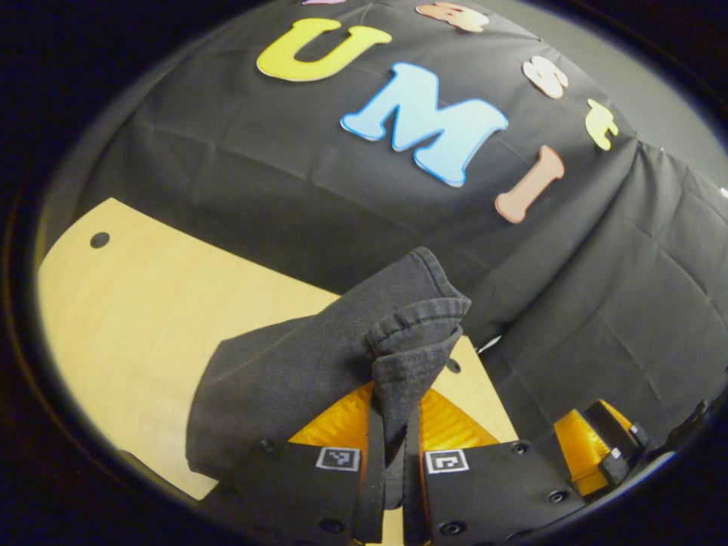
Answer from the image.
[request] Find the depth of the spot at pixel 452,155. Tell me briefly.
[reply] 57.2 centimetres from the camera.
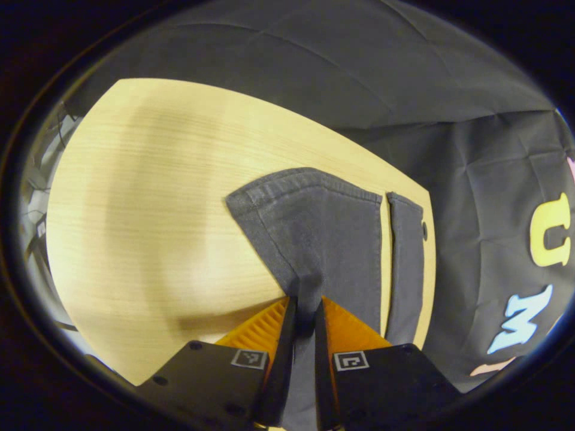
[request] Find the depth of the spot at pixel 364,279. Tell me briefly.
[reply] 23.9 centimetres from the camera.
